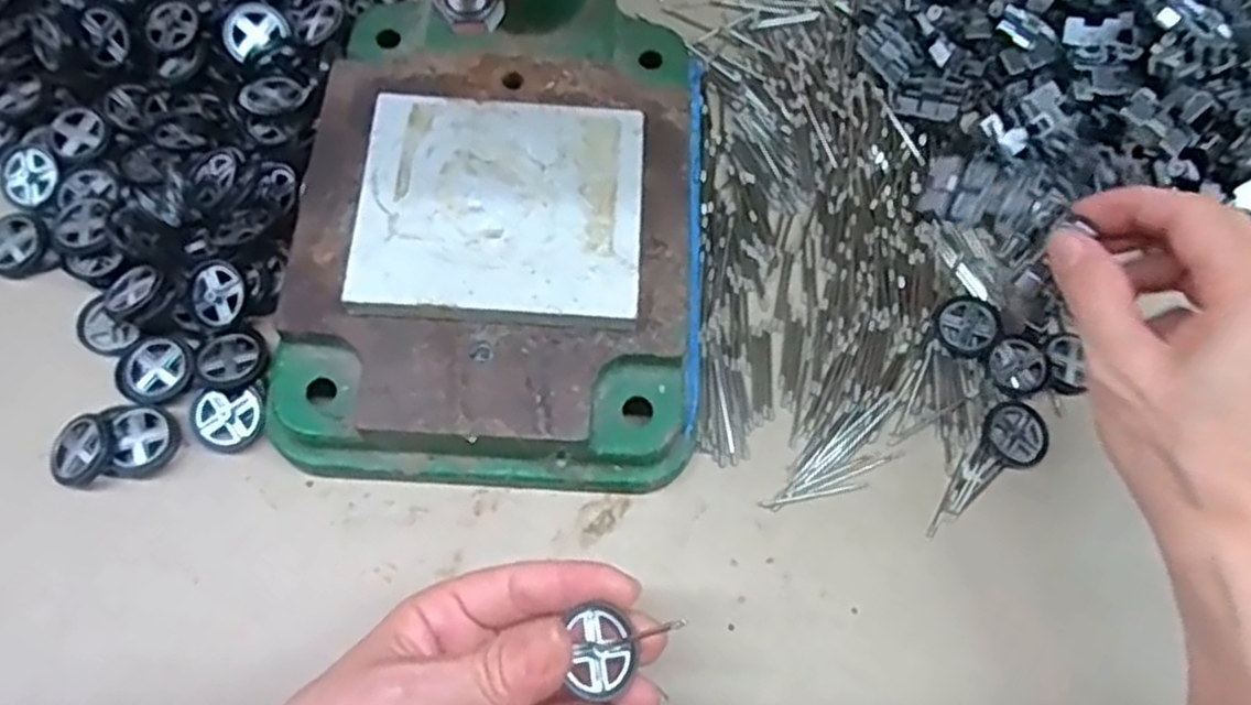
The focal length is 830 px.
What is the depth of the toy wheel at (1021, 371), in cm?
35.7
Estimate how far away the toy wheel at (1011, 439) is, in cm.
34.8
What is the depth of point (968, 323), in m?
0.36
